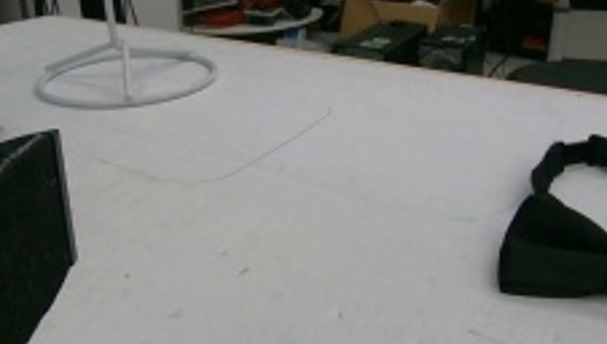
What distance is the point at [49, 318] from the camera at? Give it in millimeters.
203 millimeters

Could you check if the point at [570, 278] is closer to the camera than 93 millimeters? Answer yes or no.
no

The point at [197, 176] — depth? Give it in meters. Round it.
0.30 meters

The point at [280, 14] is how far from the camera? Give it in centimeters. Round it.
301 centimeters

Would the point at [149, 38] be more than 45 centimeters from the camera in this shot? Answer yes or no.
yes

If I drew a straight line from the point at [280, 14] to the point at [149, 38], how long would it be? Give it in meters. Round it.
2.54 meters

